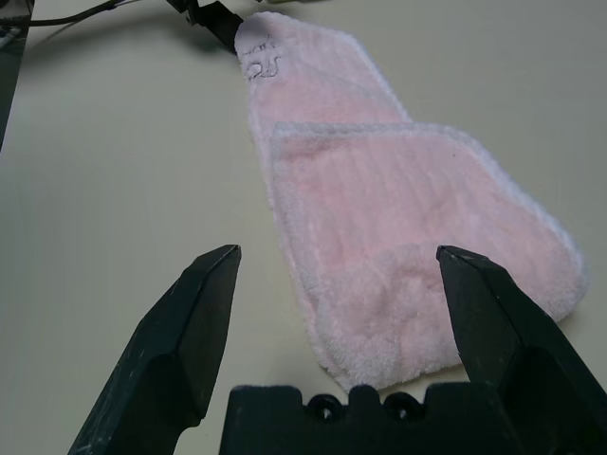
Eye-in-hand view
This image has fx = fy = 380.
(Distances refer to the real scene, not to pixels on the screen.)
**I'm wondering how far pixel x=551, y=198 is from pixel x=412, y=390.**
17.2 cm.

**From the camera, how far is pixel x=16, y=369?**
16.7 cm.

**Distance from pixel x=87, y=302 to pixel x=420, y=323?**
16.7 cm.

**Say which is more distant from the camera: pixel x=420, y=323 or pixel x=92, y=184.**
Pixel x=92, y=184.

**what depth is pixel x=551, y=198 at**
25.0 cm.

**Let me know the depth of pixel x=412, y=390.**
16.8 cm.

